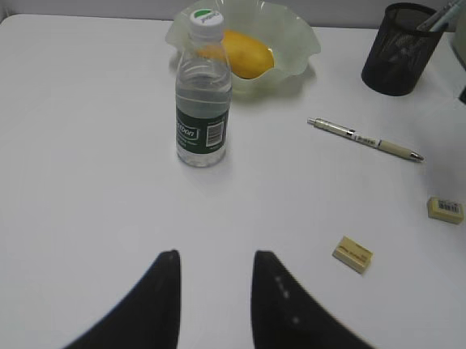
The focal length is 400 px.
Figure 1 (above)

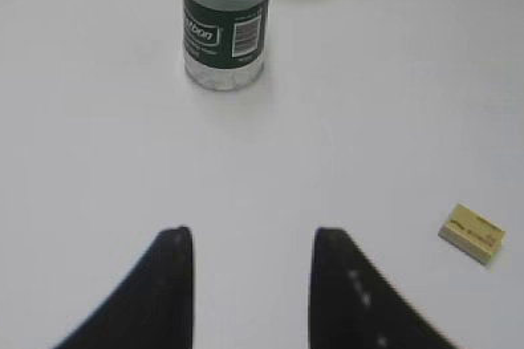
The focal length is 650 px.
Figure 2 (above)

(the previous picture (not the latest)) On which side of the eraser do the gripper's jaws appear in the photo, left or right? left
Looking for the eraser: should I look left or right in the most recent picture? right
